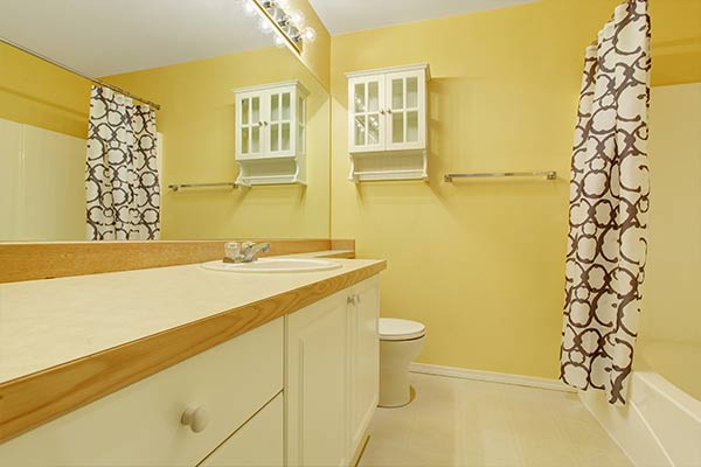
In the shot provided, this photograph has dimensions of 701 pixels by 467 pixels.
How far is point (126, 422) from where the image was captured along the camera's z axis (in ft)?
1.19

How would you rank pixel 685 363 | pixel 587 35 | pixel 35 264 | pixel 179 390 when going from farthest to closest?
pixel 587 35, pixel 685 363, pixel 35 264, pixel 179 390

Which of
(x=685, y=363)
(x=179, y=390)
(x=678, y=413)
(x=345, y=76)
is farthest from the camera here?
(x=345, y=76)

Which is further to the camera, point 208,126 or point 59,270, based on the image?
point 208,126

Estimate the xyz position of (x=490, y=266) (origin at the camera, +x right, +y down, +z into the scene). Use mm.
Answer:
(899, 214, 2229)

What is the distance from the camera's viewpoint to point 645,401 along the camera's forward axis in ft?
4.52

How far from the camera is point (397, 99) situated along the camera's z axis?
231 centimetres

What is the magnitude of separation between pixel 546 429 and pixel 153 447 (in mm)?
1894

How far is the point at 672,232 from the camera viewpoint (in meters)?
1.97

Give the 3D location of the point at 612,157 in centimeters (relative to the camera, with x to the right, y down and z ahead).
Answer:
(122, -36, 161)

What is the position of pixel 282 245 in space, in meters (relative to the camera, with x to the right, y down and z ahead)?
(-0.37, 0.07, 1.86)

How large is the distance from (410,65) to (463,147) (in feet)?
2.03

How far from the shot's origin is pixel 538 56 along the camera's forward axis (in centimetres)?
216

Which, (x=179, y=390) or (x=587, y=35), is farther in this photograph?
(x=587, y=35)

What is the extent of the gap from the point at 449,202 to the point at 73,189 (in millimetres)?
1975

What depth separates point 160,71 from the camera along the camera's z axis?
3.70ft

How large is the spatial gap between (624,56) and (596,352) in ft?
4.49

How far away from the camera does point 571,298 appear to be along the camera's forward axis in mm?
1737

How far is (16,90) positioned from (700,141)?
2.92 metres

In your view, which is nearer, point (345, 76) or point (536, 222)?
point (536, 222)

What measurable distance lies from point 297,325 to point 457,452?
1206mm

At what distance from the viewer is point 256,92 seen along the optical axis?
1.71 metres

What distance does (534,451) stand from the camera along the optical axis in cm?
152
